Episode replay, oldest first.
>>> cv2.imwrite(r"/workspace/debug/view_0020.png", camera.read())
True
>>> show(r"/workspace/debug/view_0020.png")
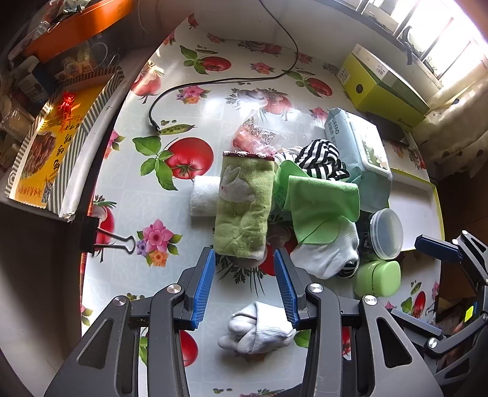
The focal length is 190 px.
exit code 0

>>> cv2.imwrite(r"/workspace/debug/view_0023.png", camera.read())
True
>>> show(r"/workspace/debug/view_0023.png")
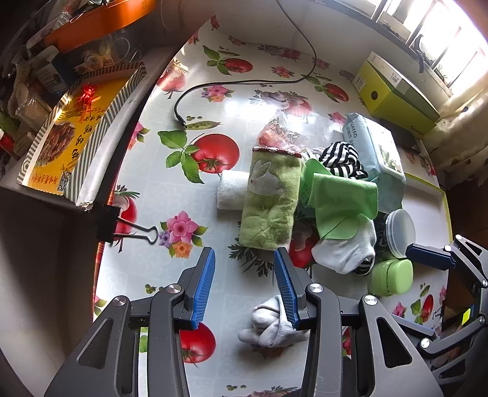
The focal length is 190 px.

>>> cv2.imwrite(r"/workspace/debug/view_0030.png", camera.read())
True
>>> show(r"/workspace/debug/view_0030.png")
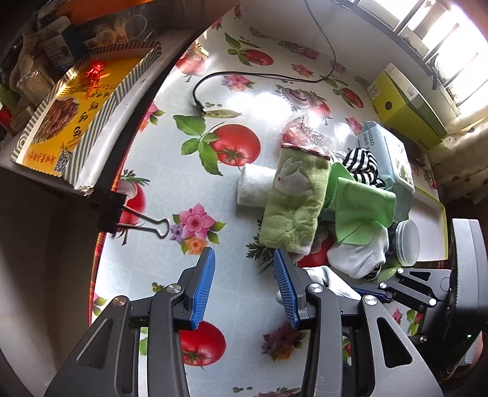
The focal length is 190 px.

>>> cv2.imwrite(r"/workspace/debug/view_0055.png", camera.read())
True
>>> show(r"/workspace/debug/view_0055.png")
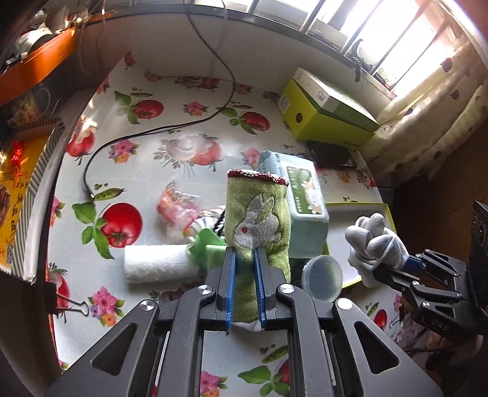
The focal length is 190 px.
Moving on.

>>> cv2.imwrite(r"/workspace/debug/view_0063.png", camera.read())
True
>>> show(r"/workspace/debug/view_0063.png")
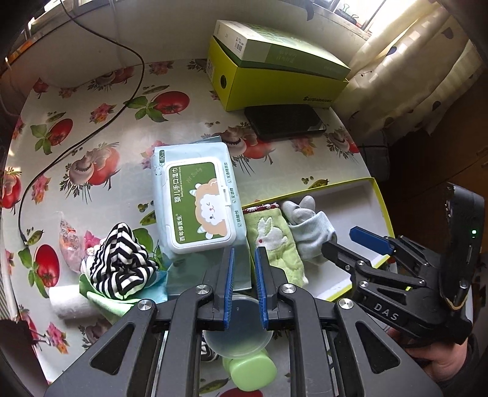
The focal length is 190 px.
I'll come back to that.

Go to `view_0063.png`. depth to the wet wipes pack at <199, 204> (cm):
17.4
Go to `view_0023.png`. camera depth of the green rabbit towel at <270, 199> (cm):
19.6
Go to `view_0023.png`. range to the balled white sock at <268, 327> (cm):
16.2
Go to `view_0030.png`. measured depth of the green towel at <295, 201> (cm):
18.7
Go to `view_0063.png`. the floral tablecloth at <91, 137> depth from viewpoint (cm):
23.0
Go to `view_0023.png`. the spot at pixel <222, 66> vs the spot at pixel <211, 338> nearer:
spot at pixel <211, 338>
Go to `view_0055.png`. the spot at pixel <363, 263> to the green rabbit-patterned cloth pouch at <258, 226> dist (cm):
11.8
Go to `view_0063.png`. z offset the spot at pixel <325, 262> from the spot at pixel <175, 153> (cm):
6.1
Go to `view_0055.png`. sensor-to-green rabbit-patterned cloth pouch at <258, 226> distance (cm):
11.9
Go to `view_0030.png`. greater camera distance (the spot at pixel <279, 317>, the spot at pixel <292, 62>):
spot at pixel <292, 62>
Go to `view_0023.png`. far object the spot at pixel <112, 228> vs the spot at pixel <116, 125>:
spot at pixel <116, 125>
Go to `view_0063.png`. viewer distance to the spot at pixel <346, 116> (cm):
39.7
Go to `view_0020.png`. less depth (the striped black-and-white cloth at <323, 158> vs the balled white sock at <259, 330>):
balled white sock
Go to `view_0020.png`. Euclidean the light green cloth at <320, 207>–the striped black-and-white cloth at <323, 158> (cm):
5.8
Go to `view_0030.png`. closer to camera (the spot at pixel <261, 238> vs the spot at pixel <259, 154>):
spot at pixel <261, 238>
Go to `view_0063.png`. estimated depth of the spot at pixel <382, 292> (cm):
9.4
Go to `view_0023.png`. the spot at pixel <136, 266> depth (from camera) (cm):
19.8
